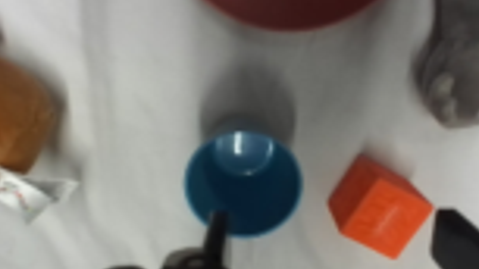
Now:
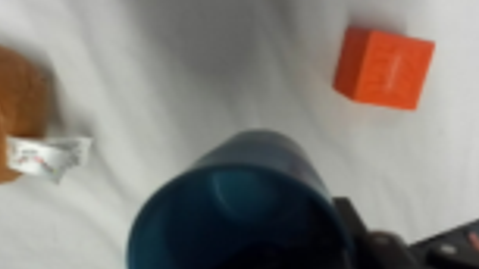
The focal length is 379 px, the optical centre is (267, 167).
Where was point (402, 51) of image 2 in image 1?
[401, 204]
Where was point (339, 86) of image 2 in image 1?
[333, 206]
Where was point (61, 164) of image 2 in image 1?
[37, 205]
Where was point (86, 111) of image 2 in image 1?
[84, 146]
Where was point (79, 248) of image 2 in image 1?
[30, 266]
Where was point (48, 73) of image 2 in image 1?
[60, 104]
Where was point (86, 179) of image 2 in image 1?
[60, 207]
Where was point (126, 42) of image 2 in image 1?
[147, 99]
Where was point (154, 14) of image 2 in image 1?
[183, 83]
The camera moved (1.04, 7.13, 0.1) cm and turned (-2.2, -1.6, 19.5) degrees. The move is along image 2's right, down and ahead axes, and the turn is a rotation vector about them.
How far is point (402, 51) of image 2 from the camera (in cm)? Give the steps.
In image 1: (401, 204)
Lens distortion: small
Without the rotation = (401, 204) rotated by (2.2, 1.6, -19.5) degrees = (415, 141)
Disparity in y = 141 - 51 = 90 px
Pixels from centre = 141 - 167 = -26 px
Depth = (focal length * move down - pixels from centre * move ahead) / disparity = (379 * 7.13 - (-26) * 0.1) / 90 = (2702.27 - (-2.6)) / 90 = 2704.87 / 90 = 30.1 cm
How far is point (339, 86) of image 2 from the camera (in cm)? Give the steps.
In image 1: (333, 206)
Lens distortion: small
Without the rotation = (333, 206) rotated by (2.2, 1.6, -19.5) degrees = (350, 166)
Disparity in y = 166 - 86 = 80 px
Pixels from centre = 166 - 167 = -1 px
Depth = (focal length * move down - pixels from centre * move ahead) / disparity = (379 * 7.13 - (-1) * 0.1) / 80 = (2702.27 - (-0.1)) / 80 = 2702.37 / 80 = 33.8 cm
